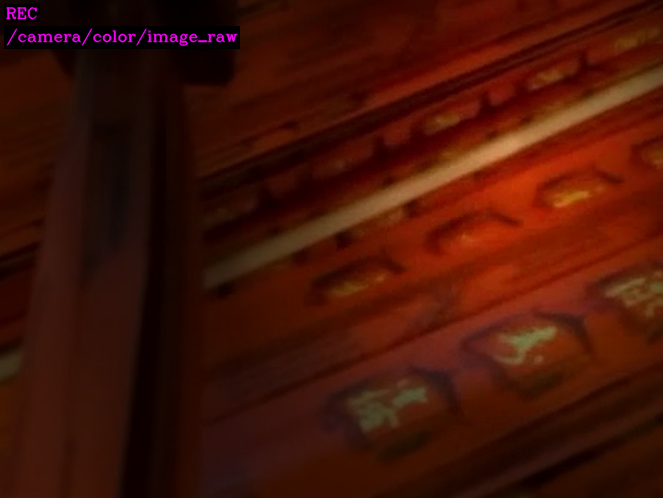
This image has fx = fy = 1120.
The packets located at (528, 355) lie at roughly 19 cm from the camera.
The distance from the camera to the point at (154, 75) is 15 cm.
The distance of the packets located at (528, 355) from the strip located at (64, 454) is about 9 cm.
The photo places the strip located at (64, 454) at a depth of 12 cm.
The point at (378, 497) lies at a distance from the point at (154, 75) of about 7 cm.
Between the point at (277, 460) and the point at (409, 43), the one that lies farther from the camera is the point at (409, 43).
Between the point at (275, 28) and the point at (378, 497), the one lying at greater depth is the point at (275, 28).
